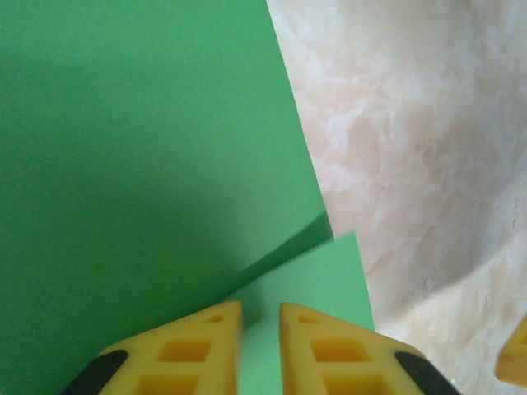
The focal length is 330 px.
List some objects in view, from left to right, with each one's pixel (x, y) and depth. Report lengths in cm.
- green paper sheet: [155, 161]; 8.4 cm
- green paper sheet: [329, 278]; 11.9 cm

